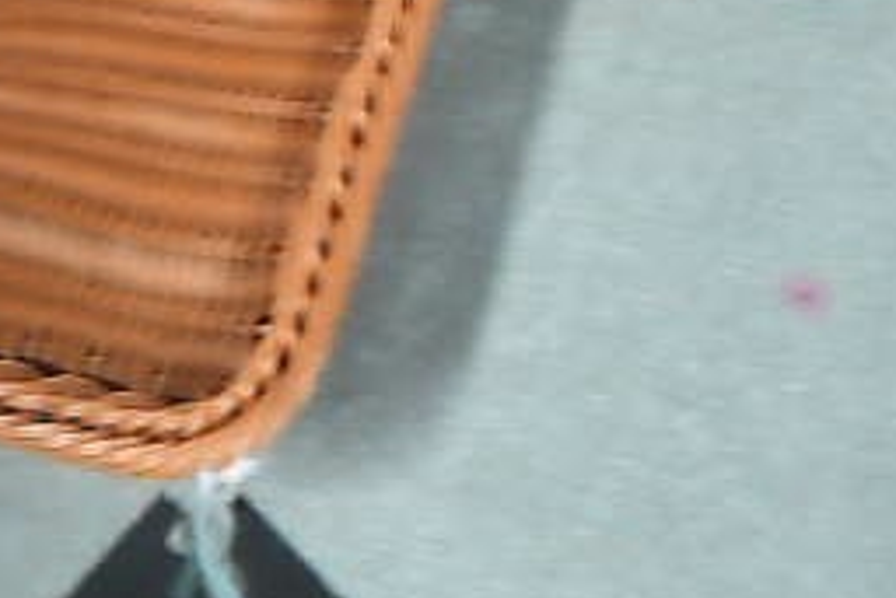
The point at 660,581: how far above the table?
Relative to the table, the height of the point at 660,581 is 0.0 inches.
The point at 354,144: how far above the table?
Relative to the table, the height of the point at 354,144 is 2.5 inches.
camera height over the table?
The lens's height over the table is 14.8 inches.
